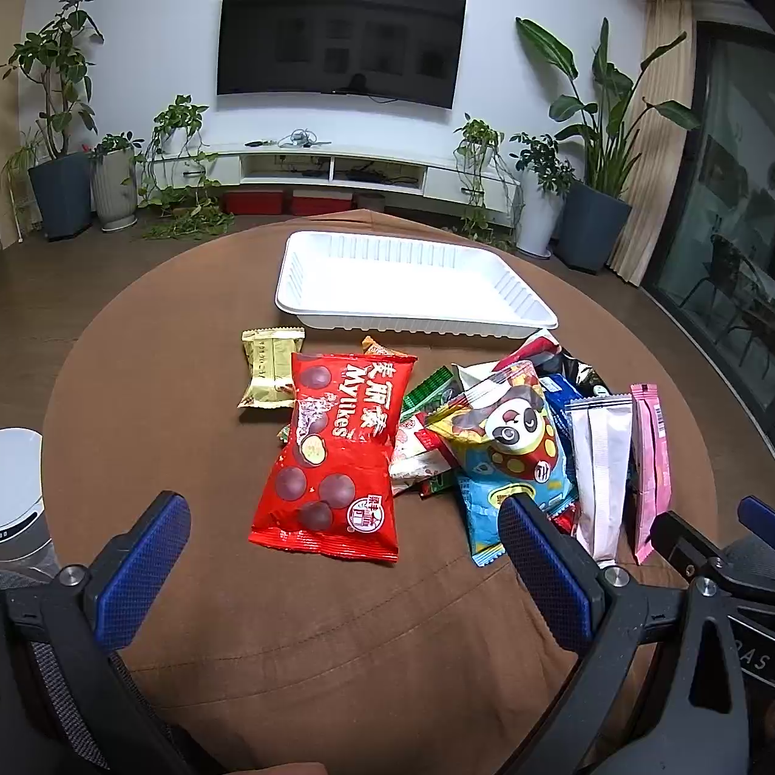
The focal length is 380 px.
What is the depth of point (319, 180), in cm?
184.3
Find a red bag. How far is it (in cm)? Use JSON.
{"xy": [326, 499], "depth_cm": 21.4}
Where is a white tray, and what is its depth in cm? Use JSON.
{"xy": [340, 280], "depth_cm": 47.2}
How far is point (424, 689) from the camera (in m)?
0.156
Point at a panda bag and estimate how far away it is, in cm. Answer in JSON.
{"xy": [498, 428], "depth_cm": 22.1}
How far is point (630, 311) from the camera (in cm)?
173.1
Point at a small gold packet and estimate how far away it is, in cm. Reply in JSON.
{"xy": [269, 349], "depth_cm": 32.8}
